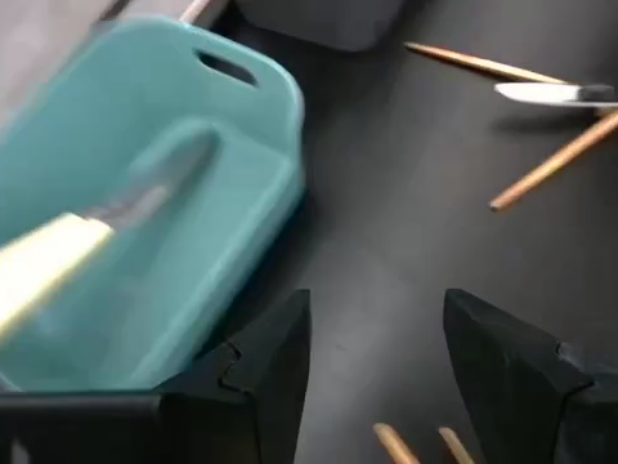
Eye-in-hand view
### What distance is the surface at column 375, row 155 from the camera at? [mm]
That's 278mm.

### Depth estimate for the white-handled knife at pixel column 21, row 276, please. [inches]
It's 7.6in away.

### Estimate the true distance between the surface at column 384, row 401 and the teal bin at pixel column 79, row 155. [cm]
I get 23.1cm.

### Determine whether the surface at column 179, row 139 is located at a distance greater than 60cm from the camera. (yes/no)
No.

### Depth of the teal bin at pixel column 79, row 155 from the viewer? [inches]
10.4in or so.

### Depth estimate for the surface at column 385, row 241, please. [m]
It's roughly 0.253m from the lens.

